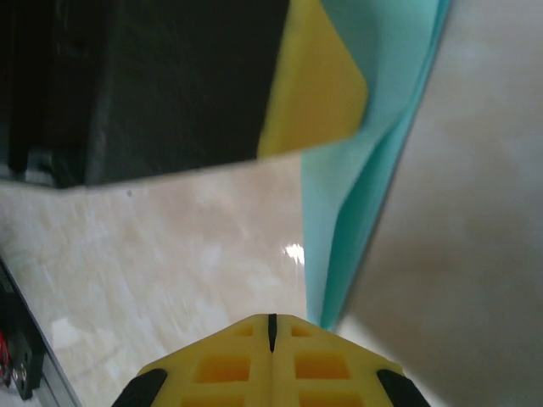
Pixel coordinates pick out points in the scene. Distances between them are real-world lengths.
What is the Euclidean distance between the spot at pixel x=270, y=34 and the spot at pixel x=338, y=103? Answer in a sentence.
Measured in 3D, the distance from the spot at pixel x=270, y=34 to the spot at pixel x=338, y=103 is 1.0 inches.

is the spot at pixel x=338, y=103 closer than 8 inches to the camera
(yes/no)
Yes

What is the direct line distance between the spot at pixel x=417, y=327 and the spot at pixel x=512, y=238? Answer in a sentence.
A string stretched from the spot at pixel x=417, y=327 to the spot at pixel x=512, y=238 would measure 1.4 inches.

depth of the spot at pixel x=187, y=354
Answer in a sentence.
The camera sees the spot at pixel x=187, y=354 at a depth of 2.7 inches.

